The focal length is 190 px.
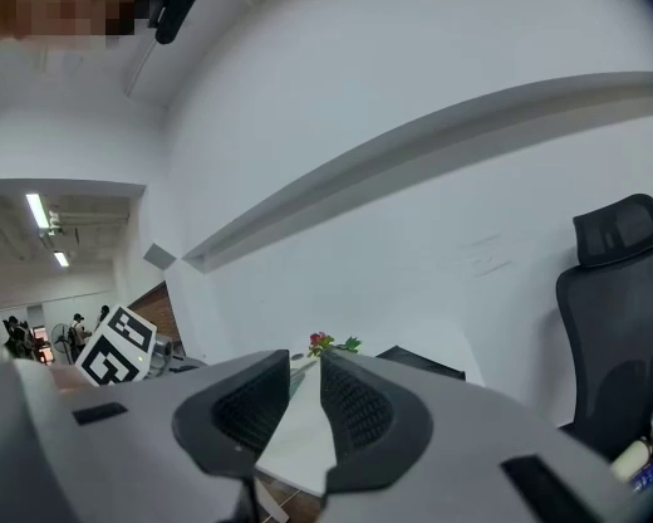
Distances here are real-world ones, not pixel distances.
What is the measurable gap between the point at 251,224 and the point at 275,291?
0.38 metres

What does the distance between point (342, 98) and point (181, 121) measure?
1.32 metres

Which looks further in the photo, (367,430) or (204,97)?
(204,97)

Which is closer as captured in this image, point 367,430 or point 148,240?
point 367,430

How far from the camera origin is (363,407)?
0.07 m

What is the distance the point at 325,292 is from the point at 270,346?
502 millimetres

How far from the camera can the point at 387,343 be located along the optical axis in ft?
2.40

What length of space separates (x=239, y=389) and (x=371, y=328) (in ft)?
2.49

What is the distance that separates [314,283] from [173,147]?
1482mm

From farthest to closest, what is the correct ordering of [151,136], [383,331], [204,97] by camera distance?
[151,136] → [204,97] → [383,331]

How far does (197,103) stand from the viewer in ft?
2.93

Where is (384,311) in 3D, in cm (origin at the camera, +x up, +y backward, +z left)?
(-19.2, -72.4, -22.9)

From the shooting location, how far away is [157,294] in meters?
1.77

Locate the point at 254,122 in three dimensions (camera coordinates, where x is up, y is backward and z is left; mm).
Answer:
(633, -706, 313)

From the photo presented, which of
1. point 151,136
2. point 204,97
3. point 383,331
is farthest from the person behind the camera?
point 151,136

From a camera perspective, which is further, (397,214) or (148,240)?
(148,240)

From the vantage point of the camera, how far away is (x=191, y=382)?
0.194 ft

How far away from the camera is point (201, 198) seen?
91.1 cm

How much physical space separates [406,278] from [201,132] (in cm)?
136.4

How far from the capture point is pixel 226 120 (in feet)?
2.56

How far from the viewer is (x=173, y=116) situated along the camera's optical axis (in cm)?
105.4

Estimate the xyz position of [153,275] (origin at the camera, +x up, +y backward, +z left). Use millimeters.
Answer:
(-163, -1531, 1804)

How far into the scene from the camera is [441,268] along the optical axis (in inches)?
24.69
